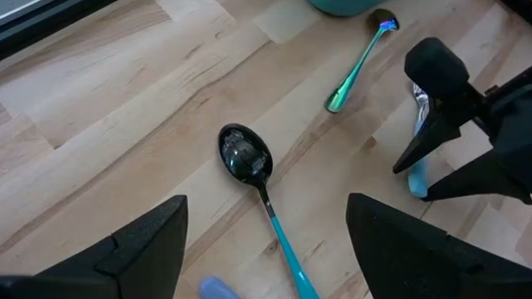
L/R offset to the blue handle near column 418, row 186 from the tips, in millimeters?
Right 163 mm
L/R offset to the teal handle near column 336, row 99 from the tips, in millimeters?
Right 88 mm
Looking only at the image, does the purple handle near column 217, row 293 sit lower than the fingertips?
Yes
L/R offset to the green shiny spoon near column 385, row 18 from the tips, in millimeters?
Right 161 mm
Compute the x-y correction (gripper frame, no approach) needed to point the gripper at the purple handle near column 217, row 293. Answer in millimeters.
Left 26 mm, then down 129 mm
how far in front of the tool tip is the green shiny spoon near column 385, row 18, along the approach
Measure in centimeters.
31.1 cm
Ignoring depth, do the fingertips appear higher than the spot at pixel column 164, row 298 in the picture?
Yes
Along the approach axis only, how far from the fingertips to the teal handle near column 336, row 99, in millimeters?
227 mm
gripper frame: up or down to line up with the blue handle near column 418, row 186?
Down
